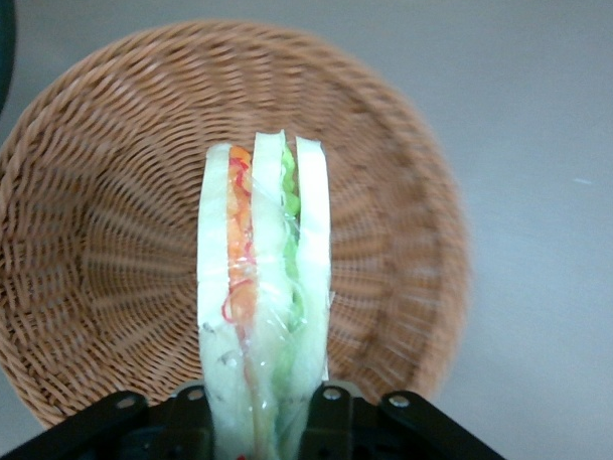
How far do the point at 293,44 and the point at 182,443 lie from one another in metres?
0.201

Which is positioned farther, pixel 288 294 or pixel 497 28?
pixel 497 28

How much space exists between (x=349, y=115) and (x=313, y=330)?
6.23 inches

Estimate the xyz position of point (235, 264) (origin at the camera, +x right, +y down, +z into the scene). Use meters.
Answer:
(-0.021, 0.010, 0.117)

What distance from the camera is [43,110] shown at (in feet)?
0.718

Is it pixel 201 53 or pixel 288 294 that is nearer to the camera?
pixel 288 294

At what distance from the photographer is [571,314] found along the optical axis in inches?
11.40

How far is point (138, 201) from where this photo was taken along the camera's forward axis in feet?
0.872

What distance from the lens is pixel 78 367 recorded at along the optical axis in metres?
0.258

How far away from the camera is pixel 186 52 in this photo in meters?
0.223

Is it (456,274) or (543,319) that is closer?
(456,274)

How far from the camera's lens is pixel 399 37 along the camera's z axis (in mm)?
271

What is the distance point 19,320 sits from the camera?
0.241 metres

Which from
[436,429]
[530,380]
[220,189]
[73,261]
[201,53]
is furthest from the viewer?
[530,380]

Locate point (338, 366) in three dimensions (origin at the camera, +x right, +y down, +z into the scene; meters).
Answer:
(0.023, 0.098, 0.278)

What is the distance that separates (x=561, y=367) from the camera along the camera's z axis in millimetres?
293

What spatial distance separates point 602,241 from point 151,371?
0.342 meters

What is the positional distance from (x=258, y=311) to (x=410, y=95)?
218mm

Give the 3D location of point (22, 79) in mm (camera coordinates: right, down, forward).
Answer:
(-198, -105, 272)

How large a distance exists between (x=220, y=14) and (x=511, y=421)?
14.48 inches

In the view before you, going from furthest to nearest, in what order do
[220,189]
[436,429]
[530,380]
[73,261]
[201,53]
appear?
[530,380] → [73,261] → [201,53] → [220,189] → [436,429]

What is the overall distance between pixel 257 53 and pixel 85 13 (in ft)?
0.460

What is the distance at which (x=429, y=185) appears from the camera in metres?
0.225
